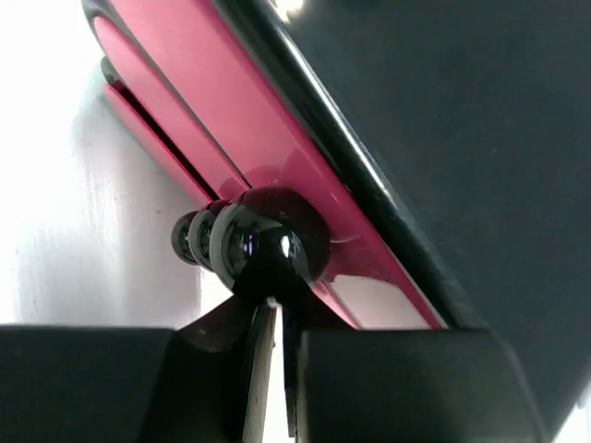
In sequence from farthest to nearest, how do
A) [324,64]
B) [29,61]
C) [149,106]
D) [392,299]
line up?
1. [29,61]
2. [149,106]
3. [392,299]
4. [324,64]

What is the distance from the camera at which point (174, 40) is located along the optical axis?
0.090m

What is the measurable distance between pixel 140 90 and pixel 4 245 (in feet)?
0.401

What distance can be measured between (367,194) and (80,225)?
7.63 inches

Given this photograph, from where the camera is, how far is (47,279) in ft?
0.661

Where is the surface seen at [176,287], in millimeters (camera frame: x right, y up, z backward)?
(-75, -38, -227)

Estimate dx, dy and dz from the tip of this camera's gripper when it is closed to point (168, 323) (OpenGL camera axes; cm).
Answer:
(-7.3, -4.4, -7.6)

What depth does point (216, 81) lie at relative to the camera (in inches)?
3.44

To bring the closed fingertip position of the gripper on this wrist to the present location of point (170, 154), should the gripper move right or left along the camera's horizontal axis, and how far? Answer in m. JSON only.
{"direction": "left", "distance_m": 0.056}

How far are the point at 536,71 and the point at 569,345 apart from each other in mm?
66

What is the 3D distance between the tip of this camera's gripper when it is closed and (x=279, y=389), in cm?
14.2

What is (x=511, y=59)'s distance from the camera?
77 millimetres

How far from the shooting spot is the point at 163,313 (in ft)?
0.737

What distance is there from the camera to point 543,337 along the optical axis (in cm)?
8.4

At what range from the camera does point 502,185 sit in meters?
0.078

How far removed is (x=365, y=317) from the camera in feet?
0.416

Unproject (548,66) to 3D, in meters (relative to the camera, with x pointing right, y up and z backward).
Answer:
(0.057, 0.036, -0.081)

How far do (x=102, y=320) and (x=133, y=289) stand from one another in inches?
0.97

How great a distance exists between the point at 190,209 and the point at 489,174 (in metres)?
0.188

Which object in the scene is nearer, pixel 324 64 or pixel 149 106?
pixel 324 64

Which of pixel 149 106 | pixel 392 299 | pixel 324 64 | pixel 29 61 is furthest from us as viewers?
pixel 29 61

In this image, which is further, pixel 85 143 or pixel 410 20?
pixel 85 143

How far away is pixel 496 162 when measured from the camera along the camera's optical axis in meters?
0.077

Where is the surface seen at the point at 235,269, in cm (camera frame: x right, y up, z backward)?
(-1.6, -1.1, -9.5)

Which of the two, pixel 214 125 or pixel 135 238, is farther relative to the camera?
pixel 135 238

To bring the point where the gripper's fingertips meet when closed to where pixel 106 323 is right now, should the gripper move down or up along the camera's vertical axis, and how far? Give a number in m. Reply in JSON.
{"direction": "down", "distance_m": 0.041}
